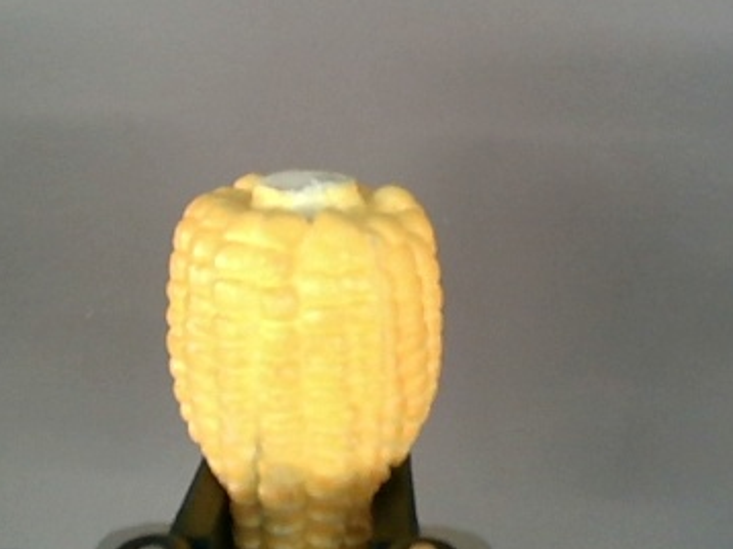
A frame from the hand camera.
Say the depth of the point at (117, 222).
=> ~0.330 meters
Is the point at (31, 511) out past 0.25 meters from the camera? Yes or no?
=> Yes
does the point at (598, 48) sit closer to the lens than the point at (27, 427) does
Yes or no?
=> Yes
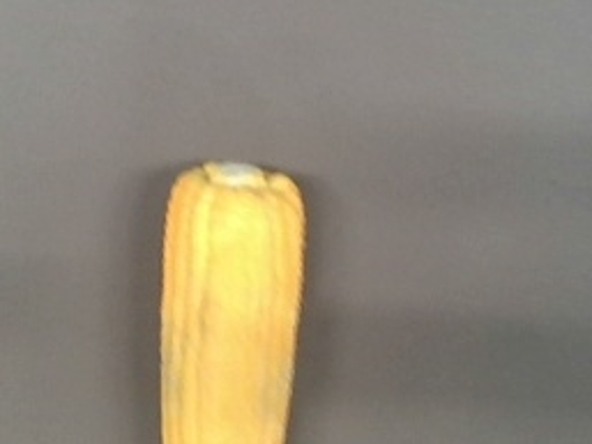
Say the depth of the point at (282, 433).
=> ~0.342 meters
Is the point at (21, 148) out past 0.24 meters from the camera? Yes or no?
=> Yes
